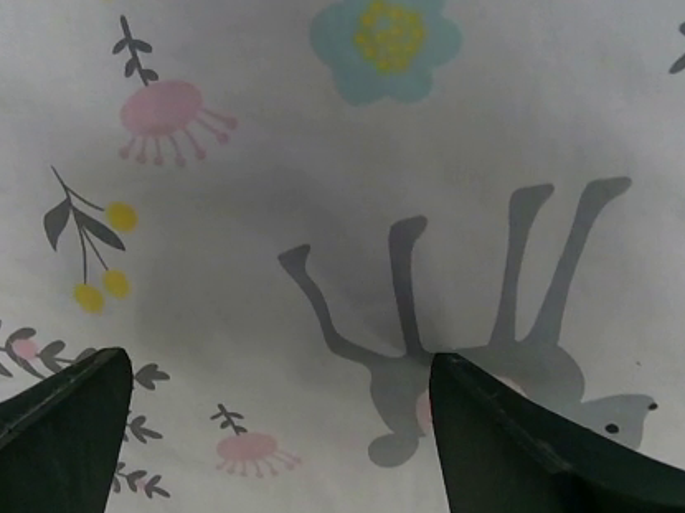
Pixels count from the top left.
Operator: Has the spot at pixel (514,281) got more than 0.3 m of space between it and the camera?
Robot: no
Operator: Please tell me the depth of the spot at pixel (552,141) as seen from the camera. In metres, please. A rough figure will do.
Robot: 0.15 m
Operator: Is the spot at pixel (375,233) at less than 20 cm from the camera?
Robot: yes
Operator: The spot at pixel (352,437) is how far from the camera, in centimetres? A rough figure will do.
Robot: 19 cm
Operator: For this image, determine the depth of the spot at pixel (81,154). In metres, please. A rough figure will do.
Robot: 0.15 m
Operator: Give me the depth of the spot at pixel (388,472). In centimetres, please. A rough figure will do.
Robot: 19 cm
